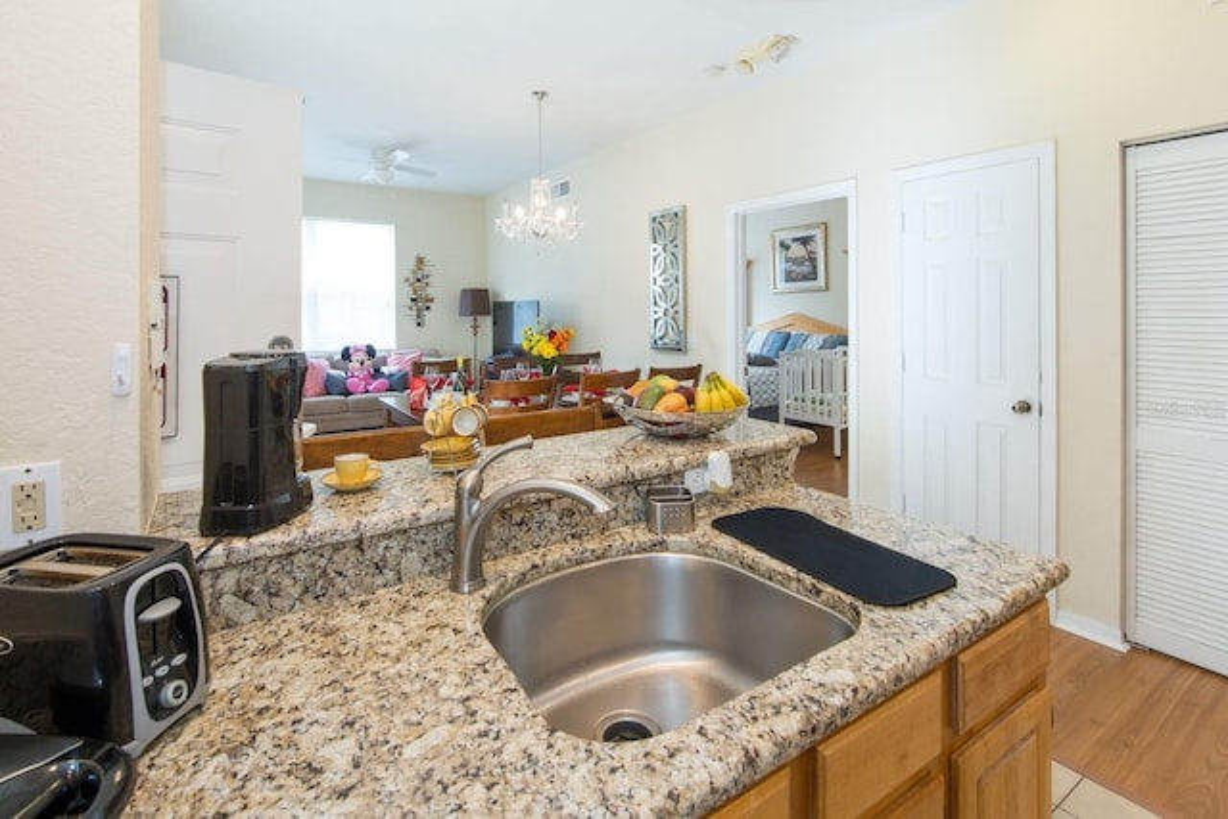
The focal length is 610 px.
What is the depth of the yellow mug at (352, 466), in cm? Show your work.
Edges: (333, 468), (370, 468)
Real span ≈ 7.0 cm
Span in pixels = 370 - 333 = 37 px
Depth = focal length * real span / span in pixels = 610 * 7.0 / 37 = 115.4 cm
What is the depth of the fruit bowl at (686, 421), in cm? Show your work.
Edges: (611, 407), (746, 411)
Real span ≈ 33.2 cm
Span in pixels = sqrt((746 - 611)^2 + (411 - 407)^2) = 135 px
Depth = focal length * real span / span in pixels = 610 * 33.2 / 135 = 150.0 cm
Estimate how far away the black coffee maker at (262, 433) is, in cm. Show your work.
Edges: (256, 352), (255, 534)
Real span ≈ 28.3 cm
Span in pixels = sqrt((256 - 255)^2 + (534 - 352)^2) = 182 px
Depth = focal length * real span / span in pixels = 610 * 28.3 / 182 = 94.9 cm
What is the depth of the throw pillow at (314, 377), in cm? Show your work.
Edges: (319, 358), (313, 397)
Real span ≈ 34.1 cm
Span in pixels = sqrt((319 - 313)^2 + (397 - 358)^2) = 39 px
Depth = focal length * real span / span in pixels = 610 * 34.1 / 39 = 533.4 cm
